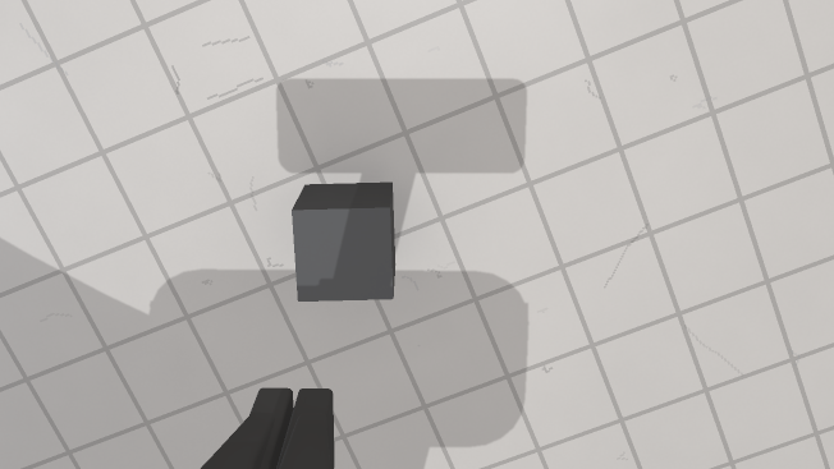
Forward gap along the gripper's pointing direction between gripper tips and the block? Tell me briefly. Approx. 3.8 inches.
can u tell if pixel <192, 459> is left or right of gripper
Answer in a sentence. The answer is left.
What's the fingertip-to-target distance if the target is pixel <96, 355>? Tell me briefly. Roughly 6.2 inches.
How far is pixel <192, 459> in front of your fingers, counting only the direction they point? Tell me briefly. Roughly 4.8 inches.
